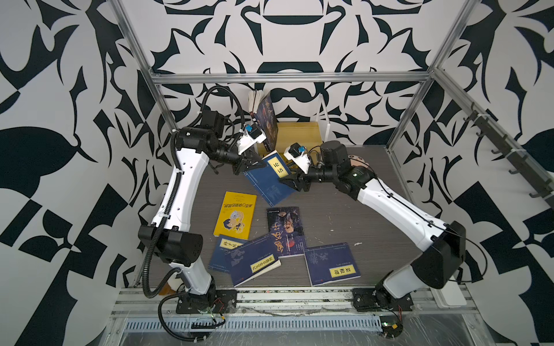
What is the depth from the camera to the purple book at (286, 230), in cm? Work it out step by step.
Edge pixels: (270, 233), (302, 228)
Real size ≈ 14.0 cm
Apparent size = √((302 − 270)² + (233 − 228)²) = 32 px
Focal length ≈ 220 px
Depth = focal length × real size ÷ apparent size = 220 × 14.0 ÷ 32 = 96.2 cm
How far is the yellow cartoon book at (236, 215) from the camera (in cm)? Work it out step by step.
Edge pixels: (219, 212), (252, 218)
Real size ≈ 14.9 cm
Apparent size = √((252 − 219)² + (218 − 212)²) = 34 px
Depth = focal length × real size ÷ apparent size = 220 × 14.9 ÷ 34 = 96.4 cm
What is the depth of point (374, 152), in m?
1.239
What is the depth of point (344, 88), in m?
1.026
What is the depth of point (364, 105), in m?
1.092
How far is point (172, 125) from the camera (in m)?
1.136
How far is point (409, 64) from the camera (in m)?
0.937
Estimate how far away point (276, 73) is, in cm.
96.2
